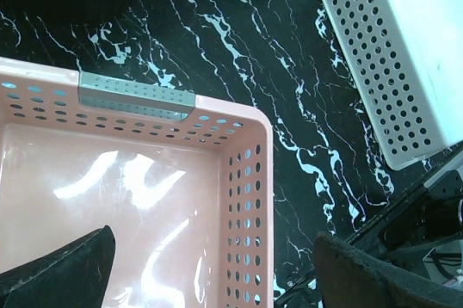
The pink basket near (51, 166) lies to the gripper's left.
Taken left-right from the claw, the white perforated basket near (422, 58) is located 0.250 m right.
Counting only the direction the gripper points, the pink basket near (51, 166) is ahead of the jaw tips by 0.116 m.
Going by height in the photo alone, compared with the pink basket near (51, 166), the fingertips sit lower.
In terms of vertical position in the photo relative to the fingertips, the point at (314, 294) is further down.
